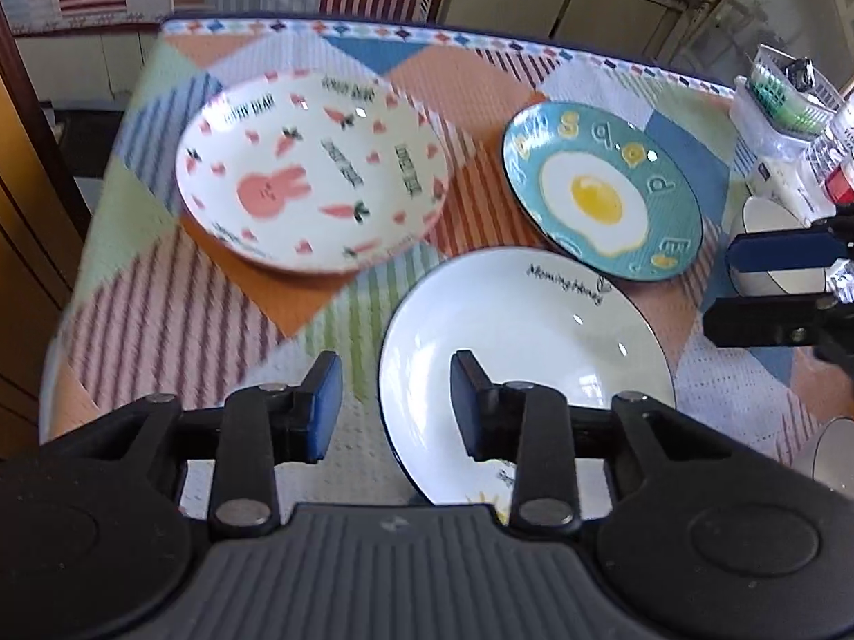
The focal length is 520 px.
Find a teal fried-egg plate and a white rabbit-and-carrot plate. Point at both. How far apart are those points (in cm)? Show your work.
Teal fried-egg plate: at (601, 193), depth ≈ 43.2 cm
White rabbit-and-carrot plate: at (312, 172), depth ≈ 38.7 cm
Gap in the image plane ≈ 24.8 cm
Depth gap = 43.2 - 38.7 = 4.5 cm
Total distance = sqrt(gap in the image plane^2 + depth gap^2) = sqrt(24.8^2 + 4.5^2) = 25.2 cm
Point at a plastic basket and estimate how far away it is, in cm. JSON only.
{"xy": [784, 93], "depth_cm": 47.4}
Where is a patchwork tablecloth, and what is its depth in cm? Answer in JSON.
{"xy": [218, 300], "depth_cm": 32.3}
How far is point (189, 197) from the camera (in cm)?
32.7
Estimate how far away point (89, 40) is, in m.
1.156
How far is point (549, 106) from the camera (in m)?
0.452
